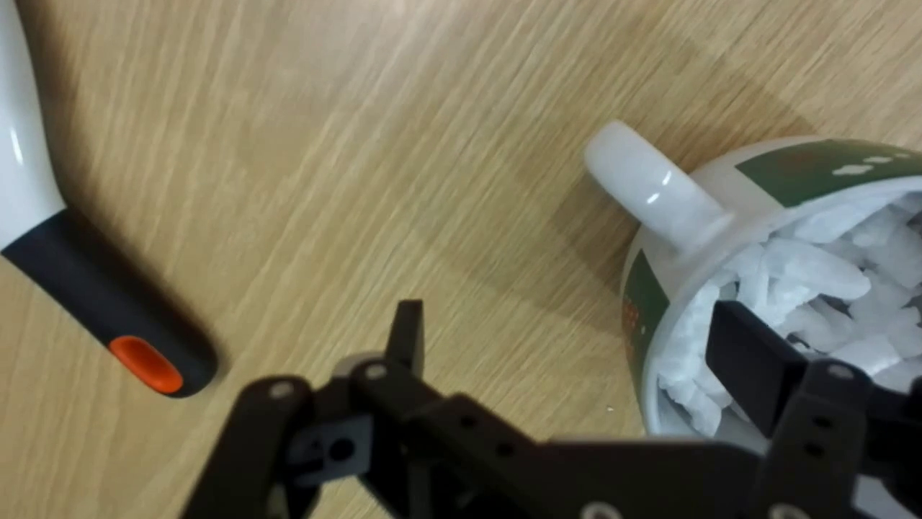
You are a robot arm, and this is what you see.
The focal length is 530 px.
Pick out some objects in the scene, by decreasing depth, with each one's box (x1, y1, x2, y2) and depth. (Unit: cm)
white plastic chunk: [686, 392, 722, 438], 18.5 cm
white plastic chunk: [665, 380, 701, 406], 18.2 cm
white plastic chunk: [795, 306, 841, 353], 18.1 cm
white plastic chunk: [810, 298, 857, 342], 18.0 cm
white plastic chunk: [738, 261, 769, 315], 17.3 cm
white plastic chunk: [849, 207, 912, 248], 17.0 cm
white plastic chunk: [831, 334, 902, 376], 16.8 cm
white plastic chunk: [764, 238, 871, 300], 16.6 cm
white plastic chunk: [793, 195, 893, 244], 16.4 cm
white ceramic mug: [585, 122, 922, 447], 14.0 cm

